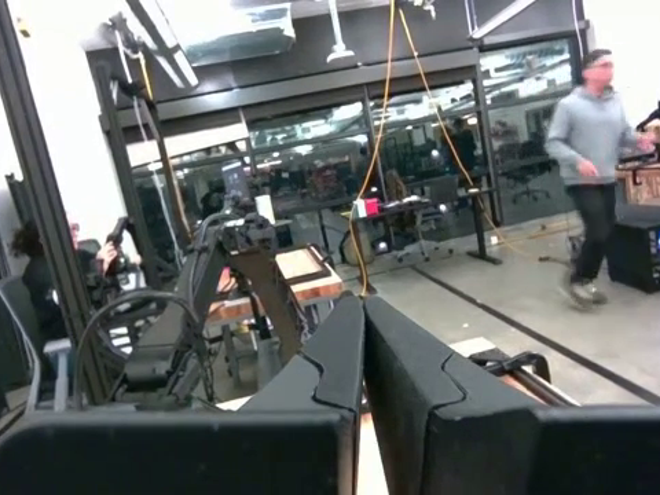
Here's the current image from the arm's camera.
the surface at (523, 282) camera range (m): 3.71
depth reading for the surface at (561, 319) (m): 2.92
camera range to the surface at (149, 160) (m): 3.85
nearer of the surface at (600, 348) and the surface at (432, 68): surface at (600, 348)
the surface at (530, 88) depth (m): 4.86
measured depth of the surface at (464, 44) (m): 4.79
